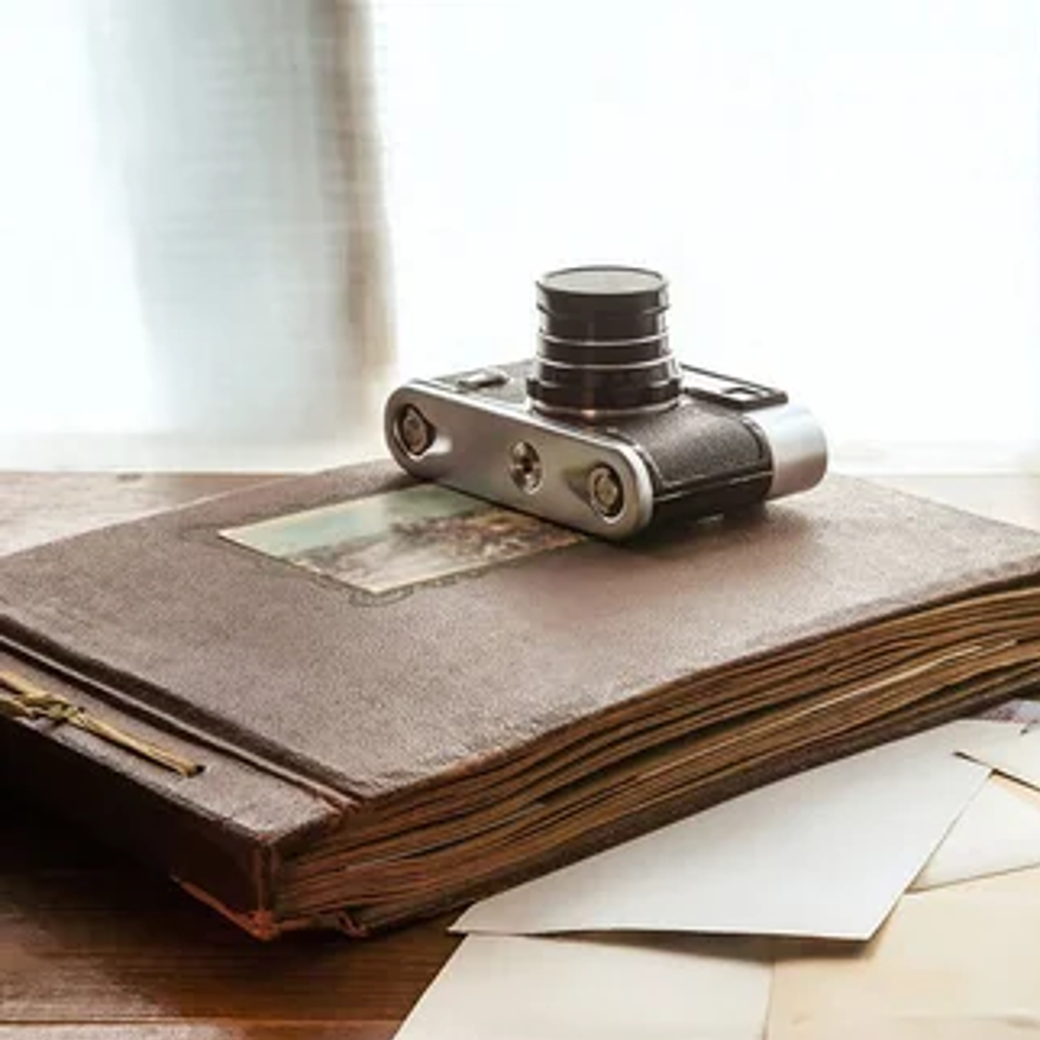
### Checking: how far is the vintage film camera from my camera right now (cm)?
about 117.3 centimeters

